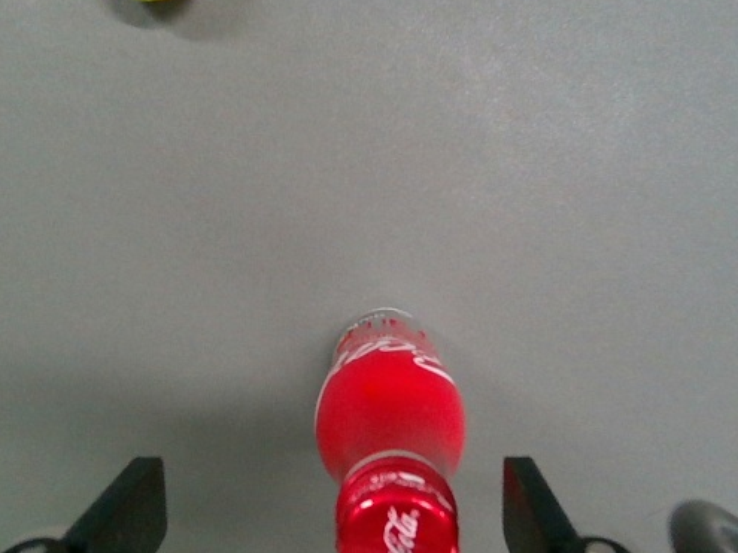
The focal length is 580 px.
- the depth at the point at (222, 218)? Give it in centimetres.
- Roughly 29.7 cm from the viewpoint.
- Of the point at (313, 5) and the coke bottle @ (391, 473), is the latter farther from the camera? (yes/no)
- no
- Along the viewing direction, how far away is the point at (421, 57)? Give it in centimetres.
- Looks like 29.1 cm.
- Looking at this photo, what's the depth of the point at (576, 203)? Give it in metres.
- Close to 0.298 m.
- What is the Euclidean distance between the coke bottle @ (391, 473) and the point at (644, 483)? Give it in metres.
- 0.242 m
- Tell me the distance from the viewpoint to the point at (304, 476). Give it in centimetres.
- About 30.9 cm.
